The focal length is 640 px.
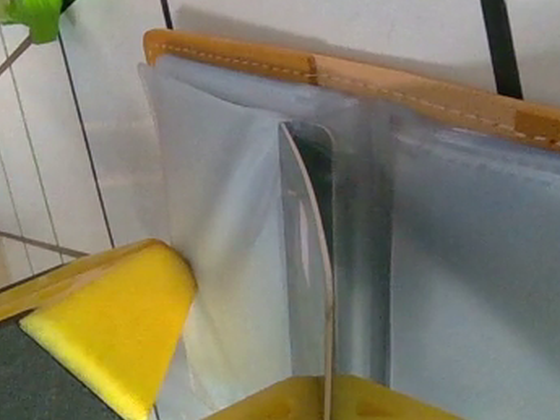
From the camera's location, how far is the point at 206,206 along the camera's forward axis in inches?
5.85

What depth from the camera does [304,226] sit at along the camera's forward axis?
11.8 cm

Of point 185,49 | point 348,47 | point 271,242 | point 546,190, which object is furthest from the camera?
point 185,49

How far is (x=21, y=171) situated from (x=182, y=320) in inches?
9.93

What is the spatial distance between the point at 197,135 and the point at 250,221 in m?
0.024

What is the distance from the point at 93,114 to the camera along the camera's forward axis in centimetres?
23.5

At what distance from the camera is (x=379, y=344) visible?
114mm

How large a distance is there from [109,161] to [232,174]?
4.40 inches

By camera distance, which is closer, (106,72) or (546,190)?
(546,190)

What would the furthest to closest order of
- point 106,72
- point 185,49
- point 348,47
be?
point 106,72, point 185,49, point 348,47

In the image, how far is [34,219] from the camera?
0.378 m

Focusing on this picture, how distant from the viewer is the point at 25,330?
0.134 m

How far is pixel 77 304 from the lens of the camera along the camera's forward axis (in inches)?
5.51

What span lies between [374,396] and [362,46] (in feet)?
0.182

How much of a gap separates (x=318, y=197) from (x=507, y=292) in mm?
38

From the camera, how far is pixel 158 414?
26.9 centimetres

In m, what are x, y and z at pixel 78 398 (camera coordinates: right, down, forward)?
(-0.042, 0.039, 0.138)

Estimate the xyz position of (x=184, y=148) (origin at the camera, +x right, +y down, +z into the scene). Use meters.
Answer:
(-0.022, -0.014, 0.149)

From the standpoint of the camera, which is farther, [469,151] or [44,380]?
[44,380]

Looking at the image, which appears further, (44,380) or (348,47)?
(44,380)

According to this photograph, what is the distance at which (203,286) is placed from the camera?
162 mm

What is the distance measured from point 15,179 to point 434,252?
355 mm

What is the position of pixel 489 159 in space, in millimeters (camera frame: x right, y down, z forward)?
(28, -7, 84)
